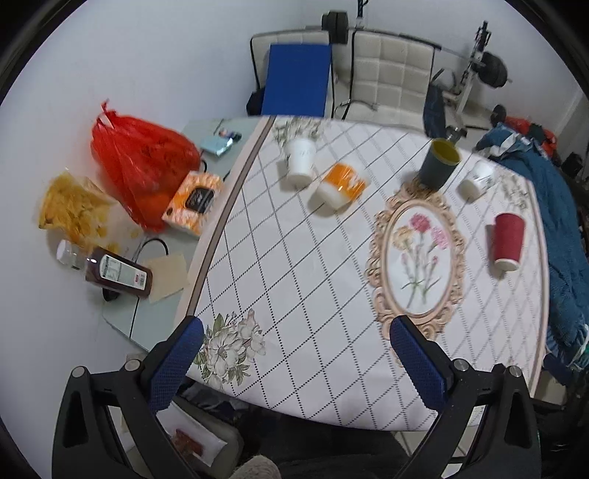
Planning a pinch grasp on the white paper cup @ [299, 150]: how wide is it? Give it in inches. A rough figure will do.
It measures about 2 inches.
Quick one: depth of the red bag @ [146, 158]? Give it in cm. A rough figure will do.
It's 38 centimetres away.
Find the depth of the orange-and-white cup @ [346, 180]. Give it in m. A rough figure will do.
It's roughly 0.38 metres from the lens.
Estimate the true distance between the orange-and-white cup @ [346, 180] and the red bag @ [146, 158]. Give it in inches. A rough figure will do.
approx 17 inches
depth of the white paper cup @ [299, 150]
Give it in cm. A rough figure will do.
About 43 centimetres.
